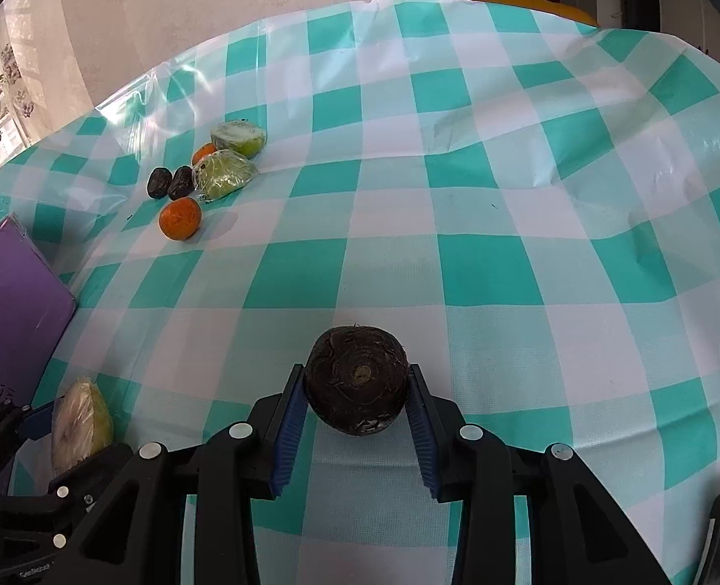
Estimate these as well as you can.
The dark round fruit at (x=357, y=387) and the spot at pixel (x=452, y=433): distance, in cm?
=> 3.8 cm.
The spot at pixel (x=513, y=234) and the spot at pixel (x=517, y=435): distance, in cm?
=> 12.8 cm.
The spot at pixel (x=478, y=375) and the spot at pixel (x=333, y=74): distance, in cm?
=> 34.3 cm.
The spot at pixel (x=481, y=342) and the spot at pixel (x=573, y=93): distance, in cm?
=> 23.3 cm.
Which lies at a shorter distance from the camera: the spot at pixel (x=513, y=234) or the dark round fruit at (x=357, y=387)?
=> The dark round fruit at (x=357, y=387).
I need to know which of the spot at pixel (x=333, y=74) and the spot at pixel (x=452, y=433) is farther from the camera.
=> The spot at pixel (x=333, y=74).
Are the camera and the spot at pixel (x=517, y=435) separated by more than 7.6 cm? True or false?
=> True.
